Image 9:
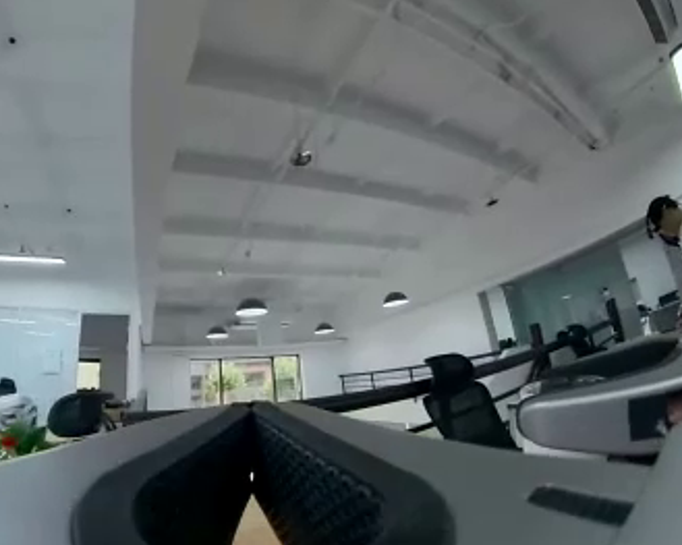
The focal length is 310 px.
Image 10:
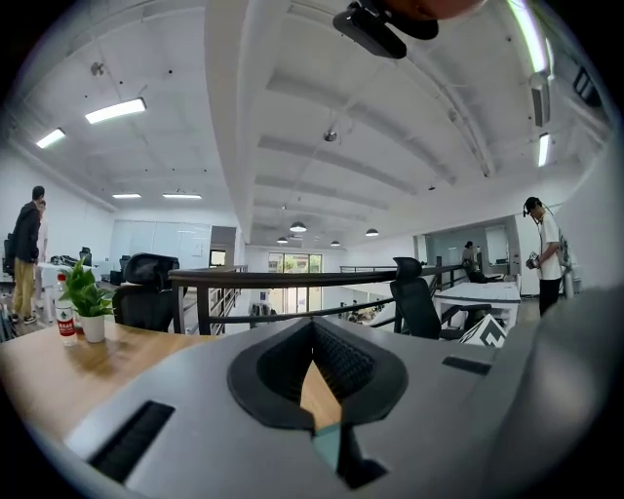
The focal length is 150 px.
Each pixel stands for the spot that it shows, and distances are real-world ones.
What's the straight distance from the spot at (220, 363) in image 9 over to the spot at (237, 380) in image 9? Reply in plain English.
I'd say 0.59 meters.
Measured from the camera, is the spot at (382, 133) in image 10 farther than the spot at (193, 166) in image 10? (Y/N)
N
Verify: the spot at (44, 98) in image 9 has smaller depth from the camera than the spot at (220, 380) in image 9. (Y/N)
Y
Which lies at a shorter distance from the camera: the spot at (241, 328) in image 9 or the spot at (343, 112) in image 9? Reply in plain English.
That would be the spot at (343, 112) in image 9.
